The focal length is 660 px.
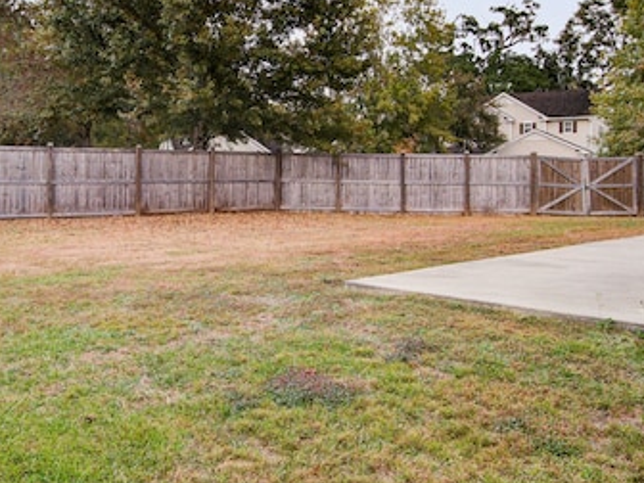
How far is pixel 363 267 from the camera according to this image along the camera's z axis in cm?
692

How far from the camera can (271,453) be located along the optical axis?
246 cm

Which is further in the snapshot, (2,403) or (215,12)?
(215,12)

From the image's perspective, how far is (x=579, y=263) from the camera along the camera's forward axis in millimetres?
7268

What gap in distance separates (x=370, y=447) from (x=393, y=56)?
78.8 feet

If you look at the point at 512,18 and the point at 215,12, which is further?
the point at 512,18

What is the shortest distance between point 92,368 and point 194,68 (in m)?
13.4

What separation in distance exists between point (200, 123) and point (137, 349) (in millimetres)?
14208

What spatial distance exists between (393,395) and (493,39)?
49.9 m

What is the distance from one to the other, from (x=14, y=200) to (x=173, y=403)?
11.1 m

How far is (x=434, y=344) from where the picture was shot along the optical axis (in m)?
3.92

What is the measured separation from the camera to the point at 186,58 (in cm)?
1557

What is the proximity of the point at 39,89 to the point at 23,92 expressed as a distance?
0.87m

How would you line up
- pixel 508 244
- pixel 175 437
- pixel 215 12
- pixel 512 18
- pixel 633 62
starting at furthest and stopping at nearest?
pixel 512 18
pixel 633 62
pixel 215 12
pixel 508 244
pixel 175 437

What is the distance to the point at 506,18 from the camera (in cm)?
4830

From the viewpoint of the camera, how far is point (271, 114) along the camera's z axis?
1690 centimetres

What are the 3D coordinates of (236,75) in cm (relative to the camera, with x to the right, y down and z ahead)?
(-219, -425, 1640)

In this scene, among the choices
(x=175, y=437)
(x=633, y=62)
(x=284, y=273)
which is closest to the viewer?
(x=175, y=437)

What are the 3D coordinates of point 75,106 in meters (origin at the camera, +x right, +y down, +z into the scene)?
(-7.59, -4.15, 19.19)

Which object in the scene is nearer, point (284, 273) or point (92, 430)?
point (92, 430)

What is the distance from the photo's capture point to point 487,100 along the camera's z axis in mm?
35317

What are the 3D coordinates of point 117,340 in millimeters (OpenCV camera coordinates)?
(-1205, 579, 3813)

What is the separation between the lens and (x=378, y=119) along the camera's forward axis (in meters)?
25.4
